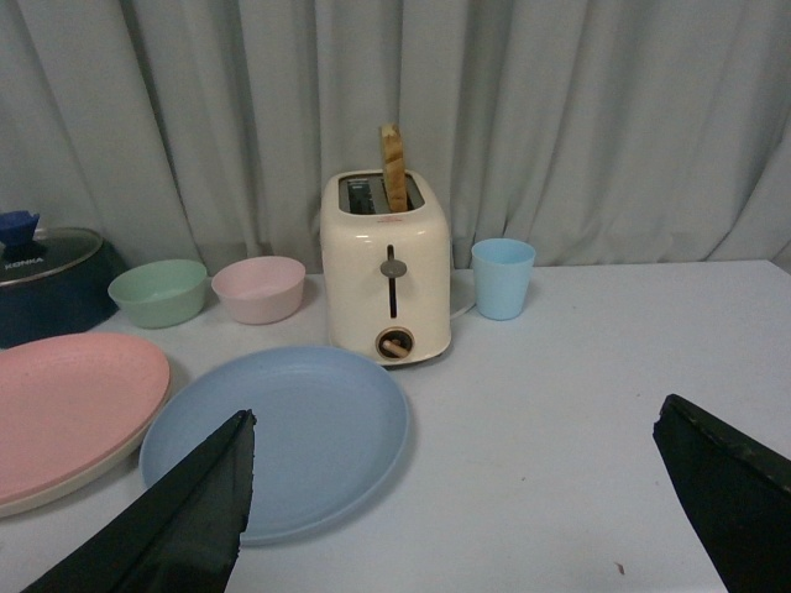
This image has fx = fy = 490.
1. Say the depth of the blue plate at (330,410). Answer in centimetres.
47.7
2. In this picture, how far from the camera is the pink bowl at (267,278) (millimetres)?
683
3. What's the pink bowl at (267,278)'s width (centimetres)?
11.3
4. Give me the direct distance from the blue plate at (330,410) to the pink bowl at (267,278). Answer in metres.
0.274
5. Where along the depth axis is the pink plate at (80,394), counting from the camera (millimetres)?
505
